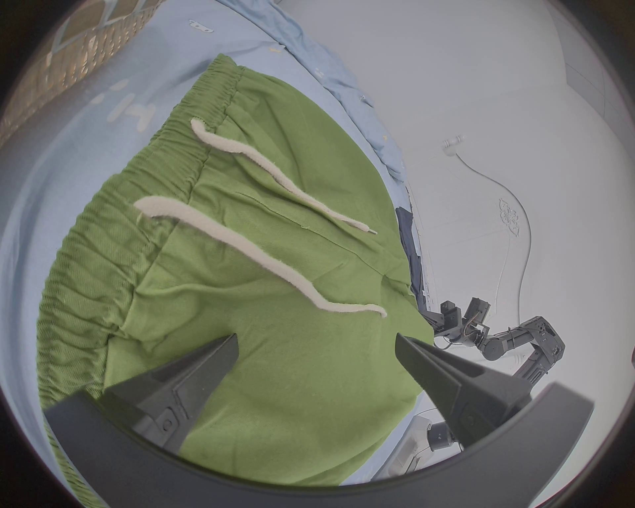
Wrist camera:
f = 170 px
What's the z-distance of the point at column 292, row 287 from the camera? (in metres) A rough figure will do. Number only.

0.11

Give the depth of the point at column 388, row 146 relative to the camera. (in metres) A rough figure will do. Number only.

0.62

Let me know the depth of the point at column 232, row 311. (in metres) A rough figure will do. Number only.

0.09

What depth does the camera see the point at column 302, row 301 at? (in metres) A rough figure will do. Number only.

0.13

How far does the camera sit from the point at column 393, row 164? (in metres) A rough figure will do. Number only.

0.68

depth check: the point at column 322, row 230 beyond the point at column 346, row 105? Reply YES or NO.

NO

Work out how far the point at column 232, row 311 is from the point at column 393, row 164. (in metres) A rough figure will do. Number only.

0.83

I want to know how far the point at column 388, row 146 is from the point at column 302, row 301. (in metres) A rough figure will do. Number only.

0.76

